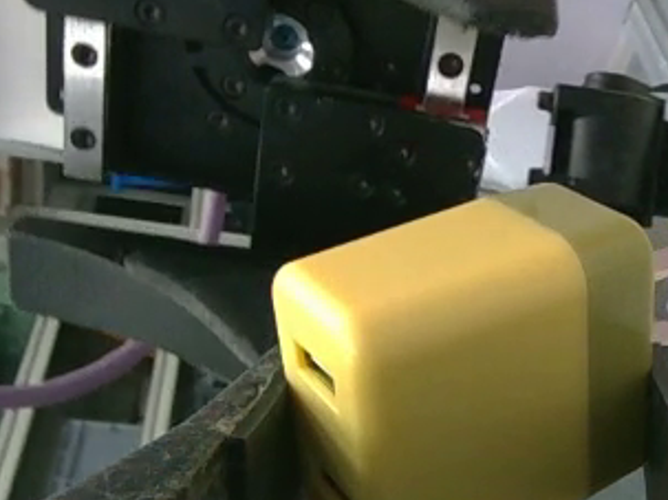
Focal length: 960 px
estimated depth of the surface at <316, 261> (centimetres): 11.9
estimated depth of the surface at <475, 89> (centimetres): 21.4
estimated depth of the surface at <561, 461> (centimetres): 12.0
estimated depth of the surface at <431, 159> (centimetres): 21.3
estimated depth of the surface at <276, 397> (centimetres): 11.7
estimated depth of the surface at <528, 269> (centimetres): 11.2
